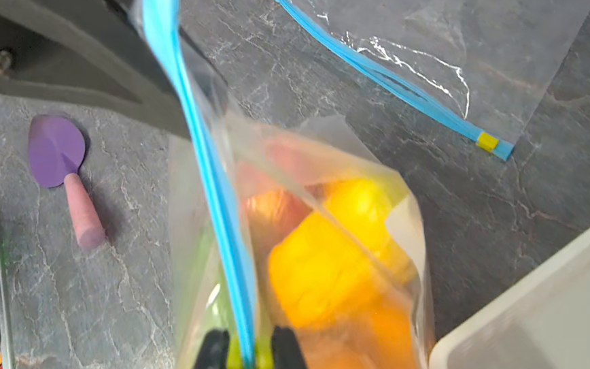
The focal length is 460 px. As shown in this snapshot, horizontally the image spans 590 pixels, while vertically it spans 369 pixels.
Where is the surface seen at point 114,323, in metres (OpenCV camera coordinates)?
(-0.168, 0.116, 0.429)

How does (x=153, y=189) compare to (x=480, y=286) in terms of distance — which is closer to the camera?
(x=480, y=286)

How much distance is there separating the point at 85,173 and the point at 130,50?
0.449 metres

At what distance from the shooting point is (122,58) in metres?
0.098

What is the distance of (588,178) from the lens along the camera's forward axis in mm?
365

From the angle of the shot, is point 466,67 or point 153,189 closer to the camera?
point 466,67

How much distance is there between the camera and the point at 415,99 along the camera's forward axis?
421mm

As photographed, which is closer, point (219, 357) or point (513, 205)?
point (219, 357)

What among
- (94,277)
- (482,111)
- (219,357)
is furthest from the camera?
(94,277)

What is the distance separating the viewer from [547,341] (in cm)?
33.9

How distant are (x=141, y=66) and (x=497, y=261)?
1.068 feet

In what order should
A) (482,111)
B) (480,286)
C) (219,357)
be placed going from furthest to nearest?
(482,111) → (480,286) → (219,357)

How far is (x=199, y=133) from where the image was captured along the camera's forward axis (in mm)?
91

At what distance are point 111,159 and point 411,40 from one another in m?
0.338

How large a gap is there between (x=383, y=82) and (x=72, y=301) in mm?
360

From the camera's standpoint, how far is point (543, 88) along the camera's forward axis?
0.395 meters

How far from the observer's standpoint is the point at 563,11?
411 mm

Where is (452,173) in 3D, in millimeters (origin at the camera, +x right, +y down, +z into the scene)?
(125, -12, 392)

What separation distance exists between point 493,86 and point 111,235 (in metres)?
0.383

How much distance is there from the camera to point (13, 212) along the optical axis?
51.0cm

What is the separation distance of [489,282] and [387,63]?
192 millimetres

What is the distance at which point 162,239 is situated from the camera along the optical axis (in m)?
0.445

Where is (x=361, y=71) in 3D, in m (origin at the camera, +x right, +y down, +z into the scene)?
(0.063, -0.103, 0.441)
